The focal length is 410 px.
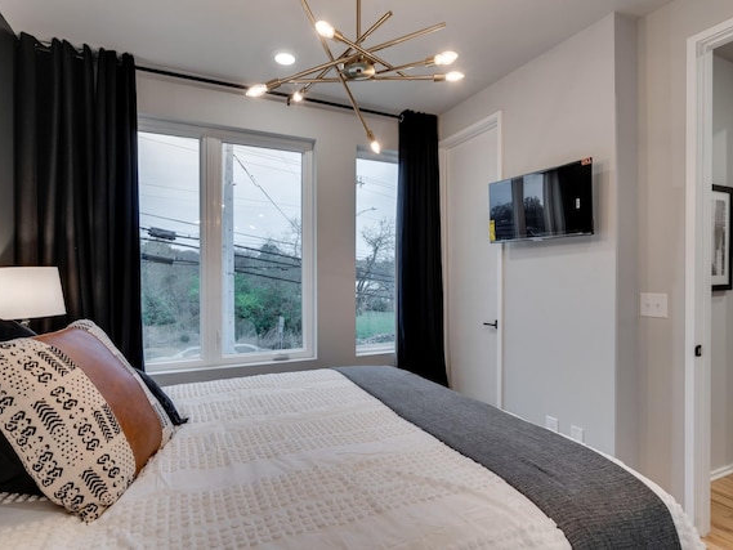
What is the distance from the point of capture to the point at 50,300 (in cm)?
211

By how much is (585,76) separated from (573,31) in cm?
28

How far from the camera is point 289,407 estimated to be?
5.70 feet

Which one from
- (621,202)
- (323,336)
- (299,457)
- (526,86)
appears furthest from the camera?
(323,336)

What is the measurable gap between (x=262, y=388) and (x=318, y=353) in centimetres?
125

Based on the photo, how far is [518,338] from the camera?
281 cm

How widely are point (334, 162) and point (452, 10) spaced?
4.73 feet

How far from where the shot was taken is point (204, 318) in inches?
121

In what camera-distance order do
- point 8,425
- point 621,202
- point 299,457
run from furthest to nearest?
1. point 621,202
2. point 299,457
3. point 8,425

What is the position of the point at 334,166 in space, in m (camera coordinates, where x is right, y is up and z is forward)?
(-0.25, 0.87, 3.32)

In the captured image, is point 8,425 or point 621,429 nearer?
point 8,425

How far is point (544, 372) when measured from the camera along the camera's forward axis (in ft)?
8.54

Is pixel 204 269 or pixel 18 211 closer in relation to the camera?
pixel 18 211

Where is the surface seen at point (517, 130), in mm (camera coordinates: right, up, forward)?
(1033, 988, 2788)

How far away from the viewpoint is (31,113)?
244cm

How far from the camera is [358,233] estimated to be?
3.60 m

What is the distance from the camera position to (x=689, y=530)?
1.05 m

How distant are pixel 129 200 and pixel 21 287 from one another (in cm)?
85

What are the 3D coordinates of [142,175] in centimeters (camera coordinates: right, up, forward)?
(-156, 69, 295)

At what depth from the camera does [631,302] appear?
217 cm

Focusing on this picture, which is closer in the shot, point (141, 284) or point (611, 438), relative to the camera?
point (611, 438)

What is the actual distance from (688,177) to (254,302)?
284 cm

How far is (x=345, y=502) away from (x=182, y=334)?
241 centimetres
